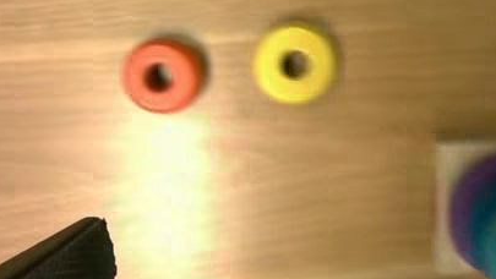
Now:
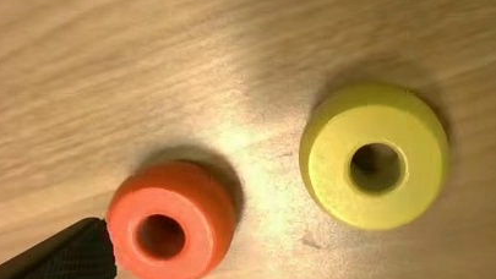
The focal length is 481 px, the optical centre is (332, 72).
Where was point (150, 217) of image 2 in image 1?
[153, 66]
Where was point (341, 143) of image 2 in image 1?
[280, 45]
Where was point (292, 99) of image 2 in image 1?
[250, 23]
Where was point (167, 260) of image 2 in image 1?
[158, 93]
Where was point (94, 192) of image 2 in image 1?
[113, 51]
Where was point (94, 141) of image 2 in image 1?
[124, 18]
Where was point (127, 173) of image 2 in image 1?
[139, 43]
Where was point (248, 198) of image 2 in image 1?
[211, 77]
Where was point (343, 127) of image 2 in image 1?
[284, 36]
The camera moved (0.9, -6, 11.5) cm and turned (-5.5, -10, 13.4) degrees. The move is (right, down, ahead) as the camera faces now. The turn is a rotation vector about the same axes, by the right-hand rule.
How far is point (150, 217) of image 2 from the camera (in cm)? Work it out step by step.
In image 1: (153, 66)
Lens distortion: small
Corrected for the turn = (153, 66) rotated by (5.5, 10, -13.4) degrees = (241, 52)
Disparity in y = 52 - 217 = -165 px
Pixels from centre = 52 - 72 = -20 px
Depth = (focal length * move down - pixels from centre * move ahead) / disparity = (481 * (-6) - (-20) * 11.5) / (-165) = (-2886 - (-230)) / (-165) = -2656 / (-165) = 16.1 cm
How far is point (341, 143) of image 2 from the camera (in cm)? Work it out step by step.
In image 1: (280, 45)
Lens distortion: small
Corrected for the turn = (280, 45) rotated by (5.5, 10, -13.4) degrees = (353, 2)
Disparity in y = 2 - 143 = -141 px
Pixels from centre = 2 - 72 = -70 px
Depth = (focal length * move down - pixels from centre * move ahead) / disparity = (481 * (-6) - (-70) * 11.5) / (-141) = (-2886 - (-805)) / (-141) = -2081 / (-141) = 14.8 cm
